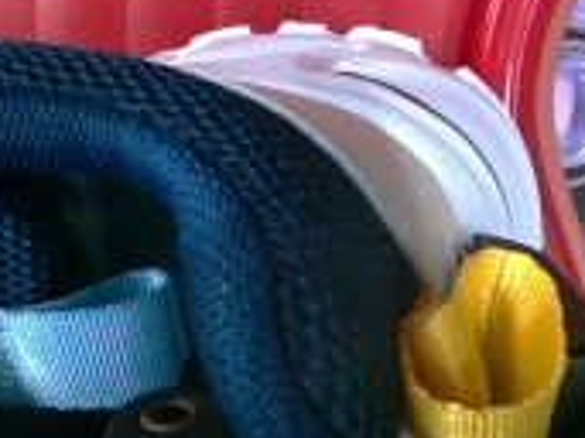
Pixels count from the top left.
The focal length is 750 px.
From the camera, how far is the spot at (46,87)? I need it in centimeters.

8.4 centimeters

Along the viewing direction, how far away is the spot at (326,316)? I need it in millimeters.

76 millimeters

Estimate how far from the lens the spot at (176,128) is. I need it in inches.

3.2 inches

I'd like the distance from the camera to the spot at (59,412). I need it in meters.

0.099 meters

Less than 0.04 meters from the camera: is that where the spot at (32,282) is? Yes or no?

no

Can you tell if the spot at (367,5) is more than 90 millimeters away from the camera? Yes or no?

yes

